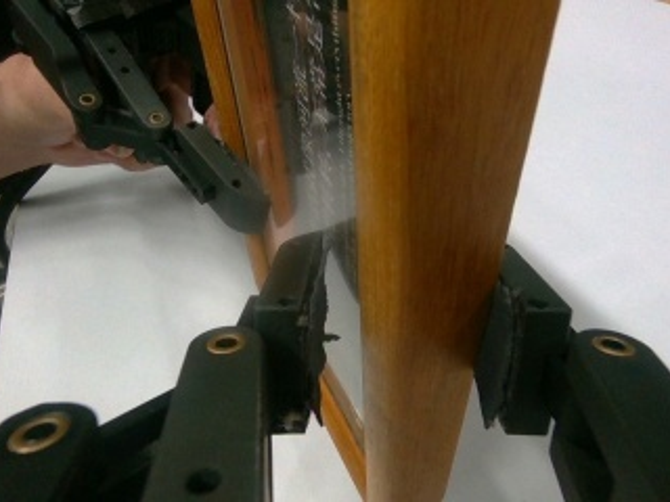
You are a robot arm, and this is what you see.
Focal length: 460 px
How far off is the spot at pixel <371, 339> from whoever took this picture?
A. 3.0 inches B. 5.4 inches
A. 3.0 inches
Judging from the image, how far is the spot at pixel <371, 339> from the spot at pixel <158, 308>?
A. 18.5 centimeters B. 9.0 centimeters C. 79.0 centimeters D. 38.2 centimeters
A. 18.5 centimeters
